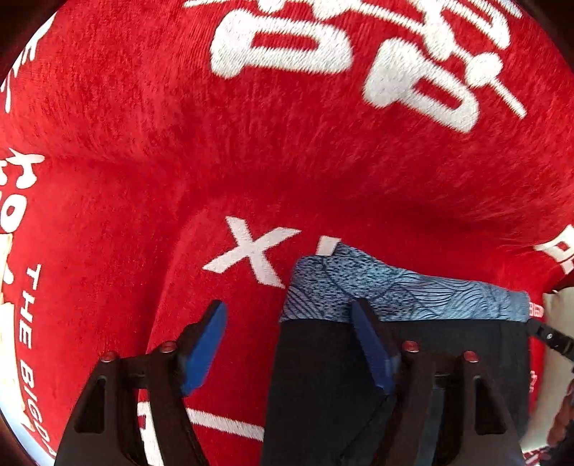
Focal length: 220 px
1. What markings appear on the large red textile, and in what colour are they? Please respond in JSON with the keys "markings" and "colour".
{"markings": "letters and graphic shapes", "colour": "white"}
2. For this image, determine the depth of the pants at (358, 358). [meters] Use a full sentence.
Relative to the camera, the pants at (358, 358) sits at a depth of 0.097 m.
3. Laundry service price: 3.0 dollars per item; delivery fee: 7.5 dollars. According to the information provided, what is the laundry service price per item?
The laundry service price is 3.0 dollars per item.
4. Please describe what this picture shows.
The picture shows a dark fabric item with a grey-blue band lying on a plush red textile with white designs, with the black fingers of a gripper in the foreground.
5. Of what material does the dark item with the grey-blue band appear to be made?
Soft fabric
